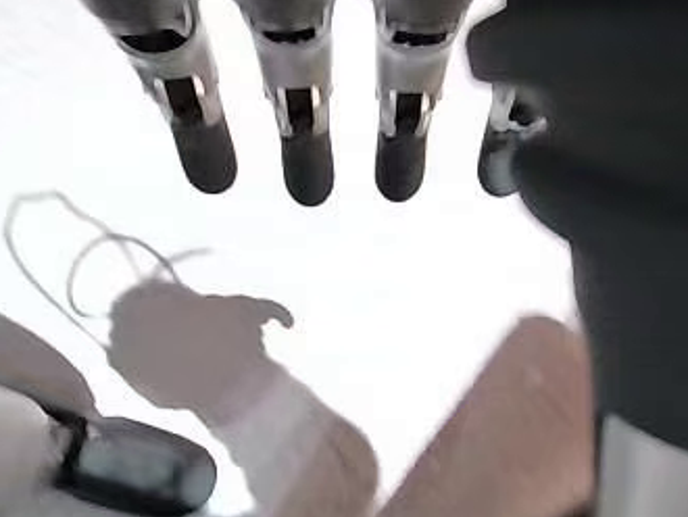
Which is farther from the spot the photo was taken from, point (545, 438) or point (532, 69)? point (545, 438)
How far into the scene is point (261, 442), counting from the camera? Roughly is fine. 54 cm
How far into the scene is point (28, 61), counting from the camera? Roughly is fine. 56 cm
i need the depth for point (36, 376)
Roughly is fine. 51 cm
How far does point (94, 63) lie from the point of view of this shot? Roughly is fine. 57 cm
